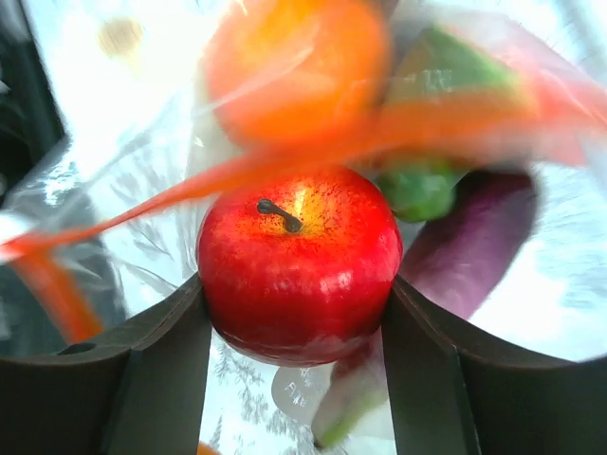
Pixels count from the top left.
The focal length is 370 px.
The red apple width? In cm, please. 6.6 centimeters.
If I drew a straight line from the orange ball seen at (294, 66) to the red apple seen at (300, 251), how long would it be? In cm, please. 7.5 centimeters.
